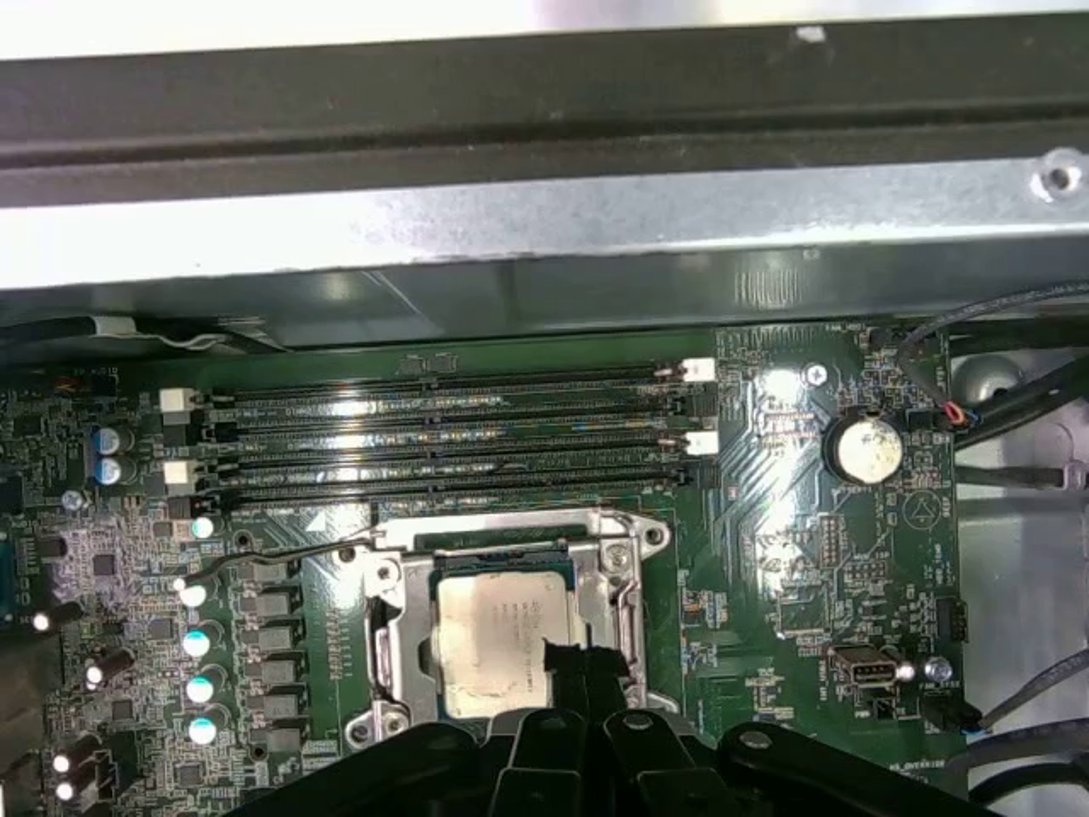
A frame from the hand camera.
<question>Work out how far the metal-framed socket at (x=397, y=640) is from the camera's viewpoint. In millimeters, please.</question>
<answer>It's 203 millimeters away.</answer>
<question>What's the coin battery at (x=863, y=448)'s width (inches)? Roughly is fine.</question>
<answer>Approximately 1 inch.</answer>
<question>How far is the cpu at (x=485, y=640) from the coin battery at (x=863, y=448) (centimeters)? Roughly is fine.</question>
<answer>Roughly 13 centimeters.</answer>
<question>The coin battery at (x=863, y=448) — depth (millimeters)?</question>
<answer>Somewhere near 206 millimeters.</answer>
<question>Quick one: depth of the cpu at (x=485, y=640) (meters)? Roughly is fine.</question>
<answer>Roughly 0.20 meters from the viewpoint.</answer>
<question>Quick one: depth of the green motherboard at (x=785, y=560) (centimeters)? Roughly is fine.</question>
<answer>It's about 21 centimeters away.</answer>
